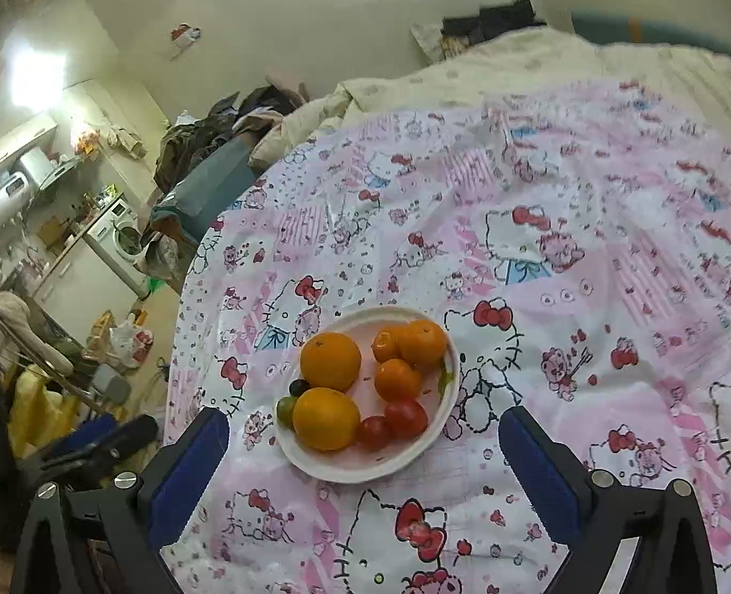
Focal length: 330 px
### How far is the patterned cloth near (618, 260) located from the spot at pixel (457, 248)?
201mm

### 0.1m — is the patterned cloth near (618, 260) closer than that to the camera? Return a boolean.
false

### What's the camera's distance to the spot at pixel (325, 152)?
749mm

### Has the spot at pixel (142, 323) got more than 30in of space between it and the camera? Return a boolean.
true

